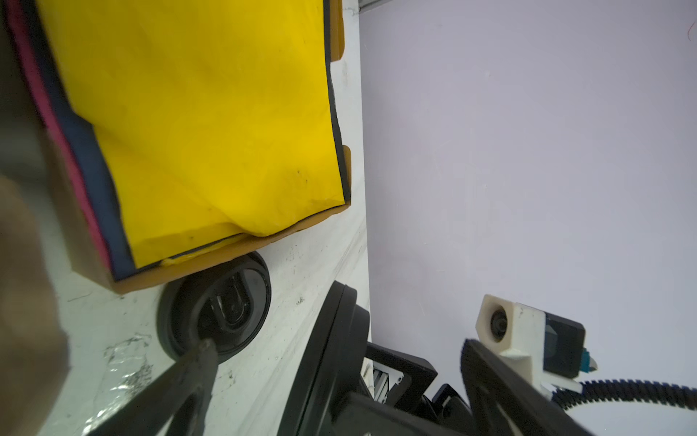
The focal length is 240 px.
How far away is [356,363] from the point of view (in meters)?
0.13

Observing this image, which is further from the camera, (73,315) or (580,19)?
(580,19)

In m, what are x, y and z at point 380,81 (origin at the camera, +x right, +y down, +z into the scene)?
(0.072, -0.234, 0.460)

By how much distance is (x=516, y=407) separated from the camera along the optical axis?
6.6cm

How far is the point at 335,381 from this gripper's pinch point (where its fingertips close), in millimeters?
31

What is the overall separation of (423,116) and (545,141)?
0.603 feet

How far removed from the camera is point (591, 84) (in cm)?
32.5

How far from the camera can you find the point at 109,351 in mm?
141

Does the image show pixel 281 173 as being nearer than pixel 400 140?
Yes

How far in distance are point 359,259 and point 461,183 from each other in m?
0.22

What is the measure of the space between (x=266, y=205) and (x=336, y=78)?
0.24m

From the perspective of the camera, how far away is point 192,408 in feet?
0.27

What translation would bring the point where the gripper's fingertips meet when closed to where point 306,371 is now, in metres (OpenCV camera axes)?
(-0.016, 0.018, 0.022)

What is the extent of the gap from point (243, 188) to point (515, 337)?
18.7 cm

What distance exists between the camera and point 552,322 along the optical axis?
144 mm

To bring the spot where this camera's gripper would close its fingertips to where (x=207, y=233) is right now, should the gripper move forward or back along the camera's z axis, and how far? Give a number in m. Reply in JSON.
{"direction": "forward", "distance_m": 0.055}

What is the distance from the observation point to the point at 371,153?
49.4 centimetres

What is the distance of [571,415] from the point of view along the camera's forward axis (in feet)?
1.42

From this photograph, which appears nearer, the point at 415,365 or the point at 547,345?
the point at 547,345

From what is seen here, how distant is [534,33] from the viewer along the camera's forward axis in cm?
34.2

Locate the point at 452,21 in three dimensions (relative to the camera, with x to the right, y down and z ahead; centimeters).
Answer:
(17.4, -28.5, 38.6)

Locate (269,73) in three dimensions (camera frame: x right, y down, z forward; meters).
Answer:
(-0.055, -0.101, 0.187)

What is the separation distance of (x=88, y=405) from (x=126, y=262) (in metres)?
0.09

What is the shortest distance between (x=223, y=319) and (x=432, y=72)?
0.45 meters

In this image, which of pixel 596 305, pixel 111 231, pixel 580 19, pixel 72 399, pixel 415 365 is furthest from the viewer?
pixel 596 305

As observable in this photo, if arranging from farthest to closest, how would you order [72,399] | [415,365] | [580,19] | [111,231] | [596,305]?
[596,305] > [580,19] > [415,365] > [72,399] > [111,231]

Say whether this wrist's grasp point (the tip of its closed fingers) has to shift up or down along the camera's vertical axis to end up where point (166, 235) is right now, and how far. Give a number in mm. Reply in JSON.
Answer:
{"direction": "up", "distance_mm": 41}
